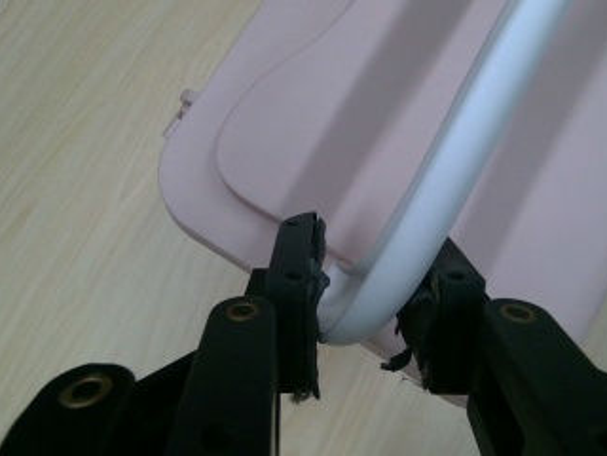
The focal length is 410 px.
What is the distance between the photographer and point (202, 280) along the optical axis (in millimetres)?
285

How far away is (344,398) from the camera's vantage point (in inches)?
10.57

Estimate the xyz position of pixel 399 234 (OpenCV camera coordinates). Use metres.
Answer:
(0.018, 0.001, 0.076)

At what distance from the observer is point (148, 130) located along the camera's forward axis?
0.301 metres

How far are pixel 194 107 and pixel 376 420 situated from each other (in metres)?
0.226

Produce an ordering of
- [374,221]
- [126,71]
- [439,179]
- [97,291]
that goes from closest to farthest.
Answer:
[439,179] < [374,221] < [97,291] < [126,71]

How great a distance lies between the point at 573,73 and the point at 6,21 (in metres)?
0.384

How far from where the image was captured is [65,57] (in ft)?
1.029

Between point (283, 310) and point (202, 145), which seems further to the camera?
point (202, 145)

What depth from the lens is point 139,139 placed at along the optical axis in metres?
0.301

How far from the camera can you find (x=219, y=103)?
138mm

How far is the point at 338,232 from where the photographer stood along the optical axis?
122mm

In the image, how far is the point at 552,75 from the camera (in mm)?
122

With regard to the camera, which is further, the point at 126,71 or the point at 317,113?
the point at 126,71

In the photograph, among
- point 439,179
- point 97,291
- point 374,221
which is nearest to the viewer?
point 439,179

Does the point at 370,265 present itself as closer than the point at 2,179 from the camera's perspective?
Yes

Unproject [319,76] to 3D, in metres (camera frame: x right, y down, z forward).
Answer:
(0.006, -0.052, 0.142)

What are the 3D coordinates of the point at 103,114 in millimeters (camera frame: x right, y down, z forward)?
(-146, -83, 305)

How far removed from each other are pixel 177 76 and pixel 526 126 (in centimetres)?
25.8

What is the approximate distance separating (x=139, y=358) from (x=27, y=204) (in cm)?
13.7

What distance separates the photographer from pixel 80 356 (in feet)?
0.931

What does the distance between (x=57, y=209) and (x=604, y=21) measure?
1.072 feet

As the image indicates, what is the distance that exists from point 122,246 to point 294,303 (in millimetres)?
248
